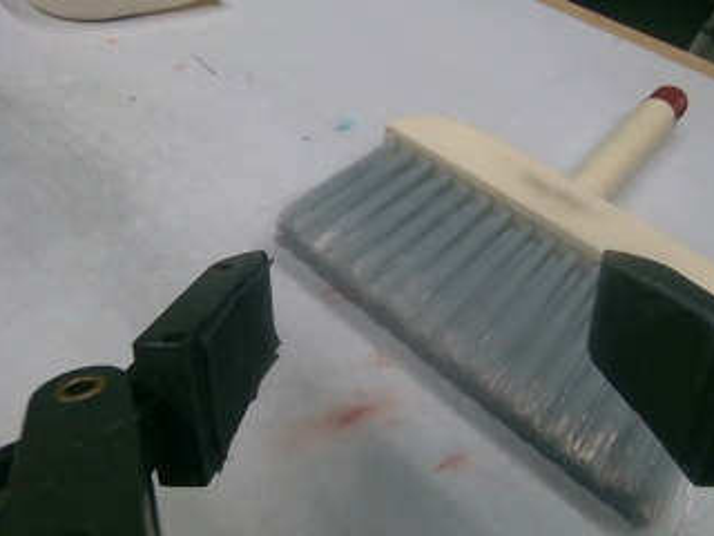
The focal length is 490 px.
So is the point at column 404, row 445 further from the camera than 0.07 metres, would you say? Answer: Yes
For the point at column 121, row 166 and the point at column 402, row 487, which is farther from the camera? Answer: The point at column 121, row 166
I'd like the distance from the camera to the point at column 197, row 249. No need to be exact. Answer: Approximately 0.18 metres
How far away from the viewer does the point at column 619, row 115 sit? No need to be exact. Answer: Approximately 0.28 metres
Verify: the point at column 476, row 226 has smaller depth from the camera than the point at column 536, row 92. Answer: Yes
